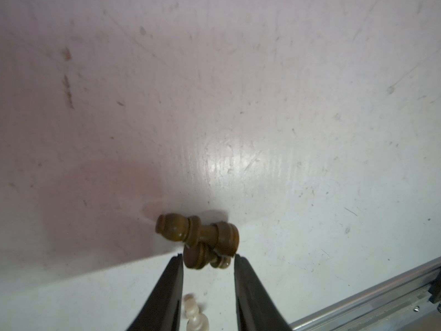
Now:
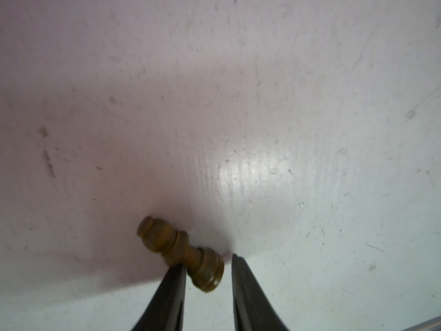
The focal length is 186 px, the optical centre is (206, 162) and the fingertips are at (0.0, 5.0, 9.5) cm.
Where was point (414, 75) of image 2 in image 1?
[397, 54]
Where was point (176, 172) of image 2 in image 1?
[195, 118]
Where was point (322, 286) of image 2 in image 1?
[306, 246]
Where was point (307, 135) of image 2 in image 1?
[311, 96]
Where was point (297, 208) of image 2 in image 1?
[295, 168]
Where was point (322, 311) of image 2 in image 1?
[304, 271]
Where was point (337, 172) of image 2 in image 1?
[330, 136]
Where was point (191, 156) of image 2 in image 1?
[211, 103]
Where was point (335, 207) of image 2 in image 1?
[325, 170]
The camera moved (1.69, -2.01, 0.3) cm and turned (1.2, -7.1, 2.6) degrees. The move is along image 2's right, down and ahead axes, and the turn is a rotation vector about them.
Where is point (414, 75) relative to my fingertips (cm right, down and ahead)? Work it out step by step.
Match in image 1: (397, 54)
Lens distortion: small
Without the rotation = (397, 54) rotated by (-1.2, 7.1, -2.6) degrees = (442, 33)
Parallax in y = 33 - 75 = -42 px
Pixels from centre = 33 - 162 = -129 px
Depth = (focal length * move down - pixels from centre * move ahead) / parallax = (186 * (-2.01) - (-129) * 0.3) / (-42) = (-373.86 - (-38.7)) / (-42) = -335.16 / (-42) = 8.0 cm
Right of the camera ≈ 8.9 cm
Down from the camera ≈ -3.5 cm
Offset = (right, down, depth) - fingertips = (8.9, -3.5, 8.0) - (0.0, 5.0, 9.5) = (8.9, -8.5, -1.5) cm
Between the fingers? no
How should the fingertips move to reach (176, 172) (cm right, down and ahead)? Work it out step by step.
Match in image 1: (195, 118)
Lens distortion: small, but non-square pixels can throw off triangulation
Depth by eye ≈ 7.8 cm
Right of the camera = (x - centre x) * depth / focal length = (176 - 206) * 7.8 / 186 = -1.3 cm
Down from the camera = (y - centre y) * depth / focal length = (172 - 162) * 7.8 / 186 = 0.4 cm
Offset = (right, down, depth) - fingertips = (-1.3, 0.4, 7.8) - (0.0, 5.0, 9.5) = (-1.3, -4.6, -1.7) cm
Between the fingers? no
